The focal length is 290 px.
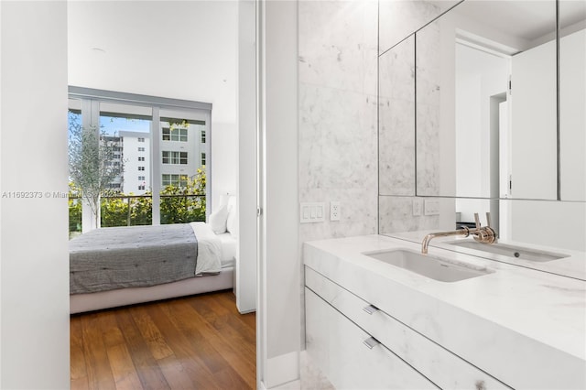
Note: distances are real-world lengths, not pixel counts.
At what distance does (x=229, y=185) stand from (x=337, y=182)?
14.2 ft

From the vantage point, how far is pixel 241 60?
250 cm

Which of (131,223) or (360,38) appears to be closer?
(360,38)

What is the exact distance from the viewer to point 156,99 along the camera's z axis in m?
5.00

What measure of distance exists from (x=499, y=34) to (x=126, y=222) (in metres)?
5.45

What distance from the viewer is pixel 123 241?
124 inches

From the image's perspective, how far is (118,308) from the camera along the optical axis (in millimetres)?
2754

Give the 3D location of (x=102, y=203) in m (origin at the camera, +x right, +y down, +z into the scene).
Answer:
(-3.18, 0.14, 4.82)

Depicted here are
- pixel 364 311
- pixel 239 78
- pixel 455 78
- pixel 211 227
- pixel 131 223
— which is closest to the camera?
pixel 364 311

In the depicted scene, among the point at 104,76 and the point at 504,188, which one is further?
the point at 104,76

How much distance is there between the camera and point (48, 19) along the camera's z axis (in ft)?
3.03

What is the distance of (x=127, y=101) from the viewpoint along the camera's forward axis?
485cm

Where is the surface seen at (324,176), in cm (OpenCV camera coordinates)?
(17, -10, 155)

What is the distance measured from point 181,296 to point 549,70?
320 centimetres

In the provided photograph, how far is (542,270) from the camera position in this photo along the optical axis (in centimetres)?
102

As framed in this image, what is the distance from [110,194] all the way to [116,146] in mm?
816

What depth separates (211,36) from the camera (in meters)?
2.98

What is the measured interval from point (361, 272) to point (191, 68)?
3.68m

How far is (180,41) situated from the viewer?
308 centimetres

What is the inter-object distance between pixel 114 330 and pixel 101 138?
3669 millimetres

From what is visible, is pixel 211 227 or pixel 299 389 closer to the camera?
pixel 299 389

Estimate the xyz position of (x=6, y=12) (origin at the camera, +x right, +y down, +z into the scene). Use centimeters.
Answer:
(-69, -44, 70)

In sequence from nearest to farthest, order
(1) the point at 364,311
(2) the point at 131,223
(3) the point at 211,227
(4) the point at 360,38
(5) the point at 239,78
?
(1) the point at 364,311, (4) the point at 360,38, (5) the point at 239,78, (3) the point at 211,227, (2) the point at 131,223
